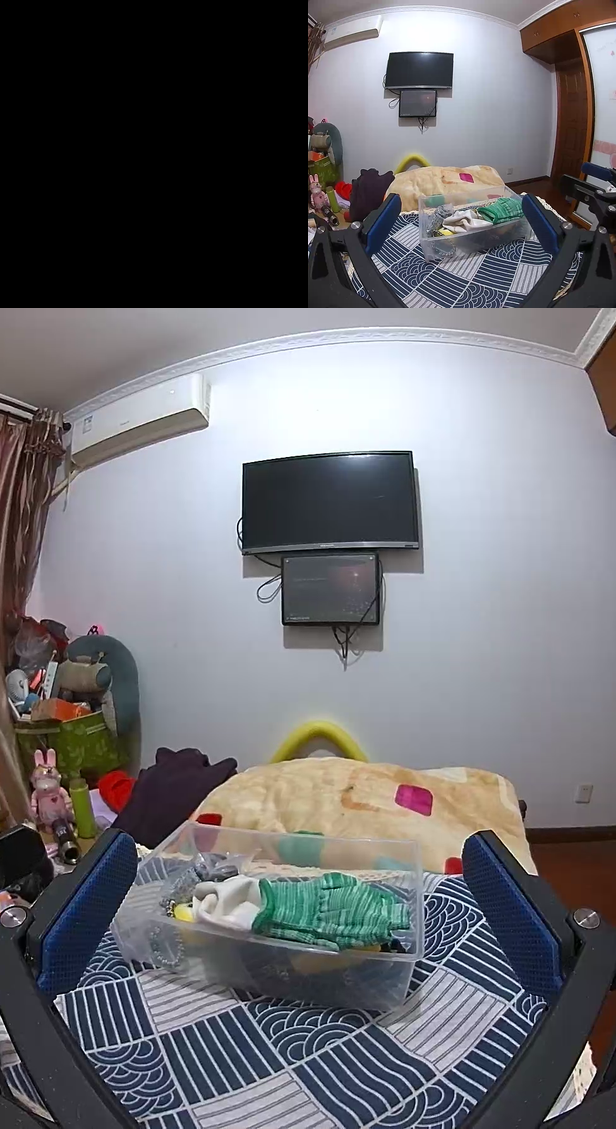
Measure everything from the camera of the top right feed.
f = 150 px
Q: I want to know how far the dark garment at (369, 190) is from the camera.
[a] 66 cm
[b] 125 cm
A: a
Q: I want the depth gap: how far behind the green knitted cloth at (501, 210) is the spot at pixel (526, 39)?
[a] 170 cm
[b] 120 cm
A: b
Q: Depth to the beige blanket at (443, 180), please.
[a] 82 cm
[b] 10 cm
[c] 20 cm
[d] 41 cm
A: a
Q: Camera distance of the spot at pixel (558, 58)?
[a] 78 cm
[b] 40 cm
[c] 154 cm
[d] 20 cm
A: c
Q: What's the depth to the wardrobe door at (573, 123)?
[a] 94 cm
[b] 166 cm
A: b
